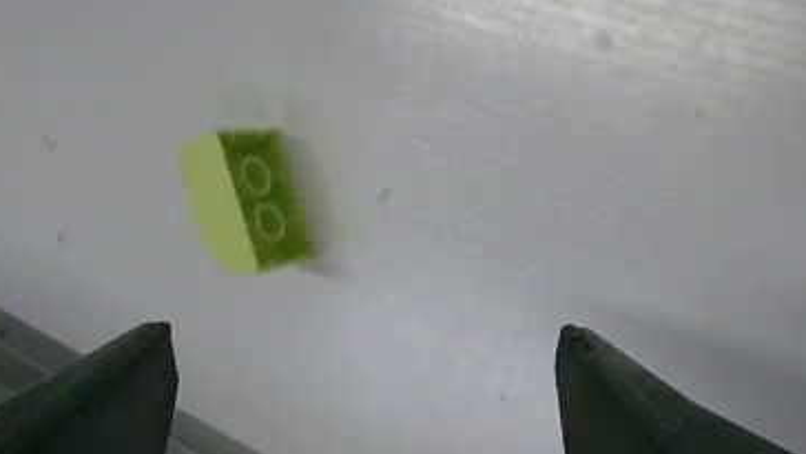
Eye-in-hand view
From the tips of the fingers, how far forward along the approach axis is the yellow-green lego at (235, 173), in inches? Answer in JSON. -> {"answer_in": 4.3}
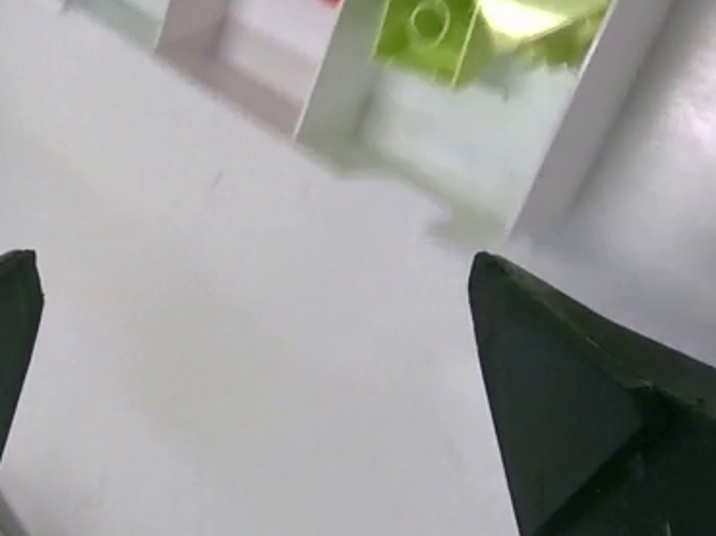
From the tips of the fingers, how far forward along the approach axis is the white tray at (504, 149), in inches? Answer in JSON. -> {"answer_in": 3.0}
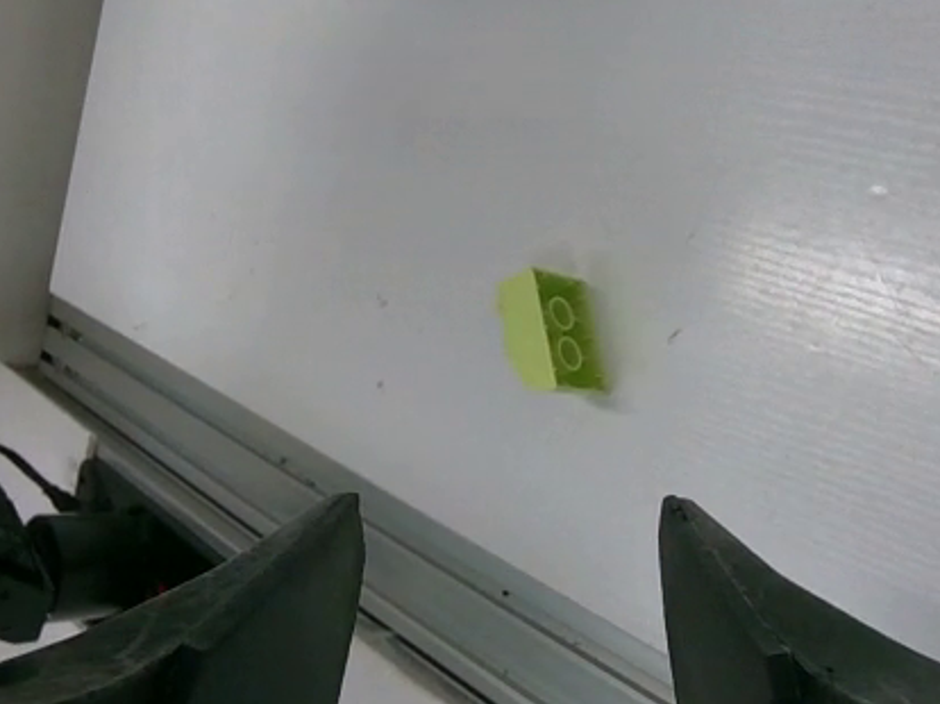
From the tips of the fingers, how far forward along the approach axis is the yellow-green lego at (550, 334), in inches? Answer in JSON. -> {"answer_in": 5.7}
